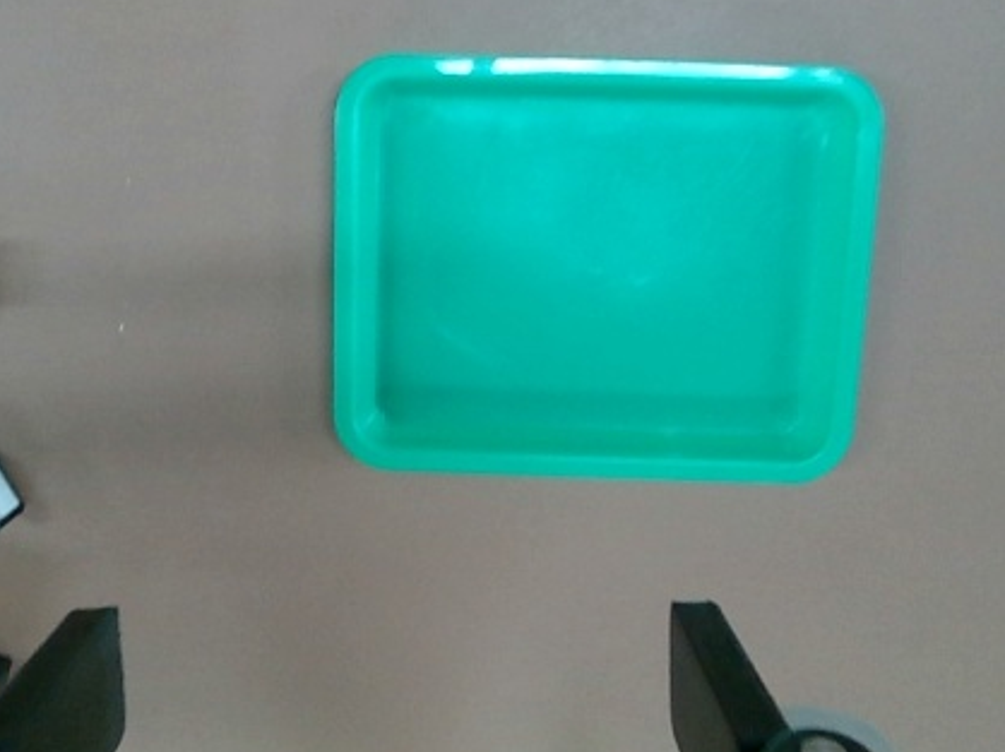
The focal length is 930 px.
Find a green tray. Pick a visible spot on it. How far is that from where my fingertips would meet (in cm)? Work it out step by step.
Where the fingertips would meet: at (396, 621), depth: about 16.4 cm
Green tray: at (604, 255), depth: about 60.5 cm
Forward = object depth - fingertip depth = 60.5 - 16.4 = 44.1 cm
Right of the fingertips: about 10.6 cm
Down from the fingertips: about -7.7 cm
Distance = sqrt(forward^2 + right^2 + down^2) = sqrt(44.1^2 + 10.6^2 + (-7.7)^2) = 46.0 cm
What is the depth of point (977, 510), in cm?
62.6
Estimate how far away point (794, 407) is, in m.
0.62
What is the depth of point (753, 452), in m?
0.61
